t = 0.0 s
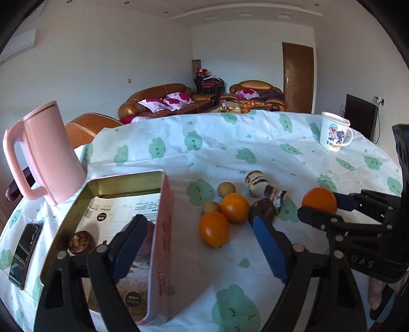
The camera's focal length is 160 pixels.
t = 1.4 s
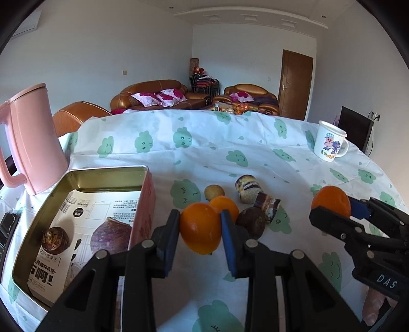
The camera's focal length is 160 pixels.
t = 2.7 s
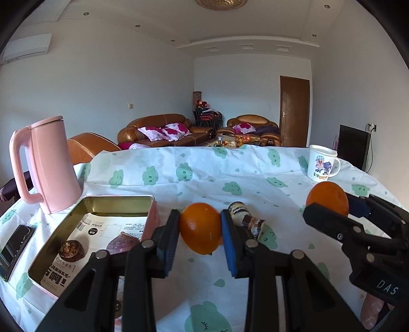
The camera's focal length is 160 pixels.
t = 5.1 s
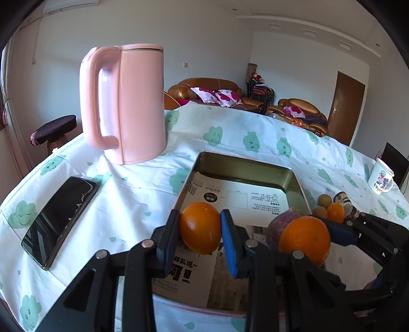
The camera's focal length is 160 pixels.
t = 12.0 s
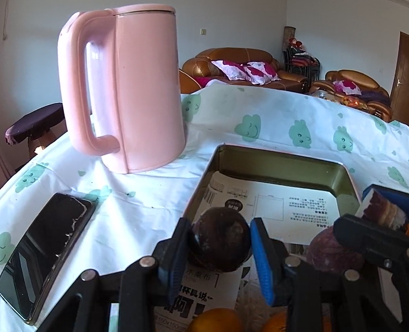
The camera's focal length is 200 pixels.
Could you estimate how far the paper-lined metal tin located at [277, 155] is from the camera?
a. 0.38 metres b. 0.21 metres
b.
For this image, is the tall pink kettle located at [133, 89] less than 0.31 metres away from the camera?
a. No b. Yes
b.
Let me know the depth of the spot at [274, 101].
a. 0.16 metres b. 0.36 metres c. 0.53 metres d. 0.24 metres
b.
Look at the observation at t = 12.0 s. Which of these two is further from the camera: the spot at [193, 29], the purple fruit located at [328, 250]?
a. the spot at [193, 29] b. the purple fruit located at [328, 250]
a.
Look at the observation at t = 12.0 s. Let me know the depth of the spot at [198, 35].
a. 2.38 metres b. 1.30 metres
a.
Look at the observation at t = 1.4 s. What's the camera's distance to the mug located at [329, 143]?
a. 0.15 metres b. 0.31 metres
b.
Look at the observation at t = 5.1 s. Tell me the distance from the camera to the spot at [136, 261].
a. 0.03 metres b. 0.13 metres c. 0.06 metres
c.
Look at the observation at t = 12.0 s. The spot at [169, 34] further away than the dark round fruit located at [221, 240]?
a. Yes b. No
a.
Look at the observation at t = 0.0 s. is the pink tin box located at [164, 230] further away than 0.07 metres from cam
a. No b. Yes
b.
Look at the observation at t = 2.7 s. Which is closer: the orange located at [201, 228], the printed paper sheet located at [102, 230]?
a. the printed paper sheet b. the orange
b.
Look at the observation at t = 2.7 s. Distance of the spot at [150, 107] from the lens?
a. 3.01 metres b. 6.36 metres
a.
